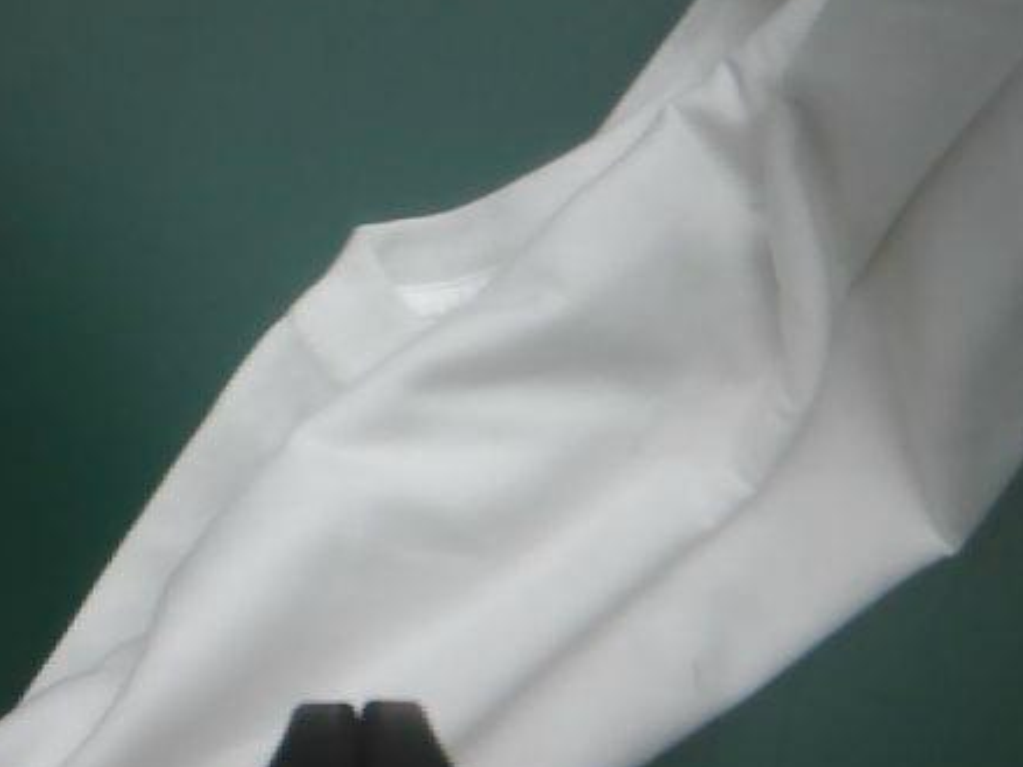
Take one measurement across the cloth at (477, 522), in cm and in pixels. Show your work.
Real size: about 13.1 cm
Endpoints: (310, 286), (646, 760)
Size in the image = sqrt((646 - 310)^2 + (760 - 286)^2) = 581 px
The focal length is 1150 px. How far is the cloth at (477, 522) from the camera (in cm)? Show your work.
Distance from the camera = focal length * real size / size in the image = 1150 * 13.1 / 581 = 25.9 cm
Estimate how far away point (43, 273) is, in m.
0.28
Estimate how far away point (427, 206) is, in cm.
27.2
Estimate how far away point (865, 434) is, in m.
0.25
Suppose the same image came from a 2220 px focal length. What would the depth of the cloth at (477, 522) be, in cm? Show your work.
Distance from the camera = focal length * real size / size in the image = 2220 * 13.1 / 581 = 50.1 cm
